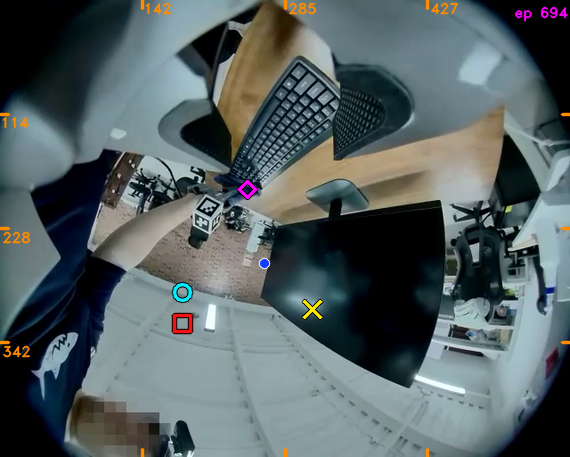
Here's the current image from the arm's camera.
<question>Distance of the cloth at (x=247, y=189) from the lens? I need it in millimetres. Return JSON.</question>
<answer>{"value_mm": 479}</answer>
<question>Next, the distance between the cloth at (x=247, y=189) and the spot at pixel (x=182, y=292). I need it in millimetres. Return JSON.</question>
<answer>{"value_mm": 4372}</answer>
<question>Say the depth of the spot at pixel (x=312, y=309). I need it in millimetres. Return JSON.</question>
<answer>{"value_mm": 349}</answer>
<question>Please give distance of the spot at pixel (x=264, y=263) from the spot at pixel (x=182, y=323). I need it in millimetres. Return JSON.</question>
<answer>{"value_mm": 2817}</answer>
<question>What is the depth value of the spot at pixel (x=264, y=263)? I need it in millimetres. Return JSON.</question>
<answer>{"value_mm": 4330}</answer>
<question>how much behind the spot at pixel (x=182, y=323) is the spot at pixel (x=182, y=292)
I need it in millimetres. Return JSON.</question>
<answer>{"value_mm": 1012}</answer>
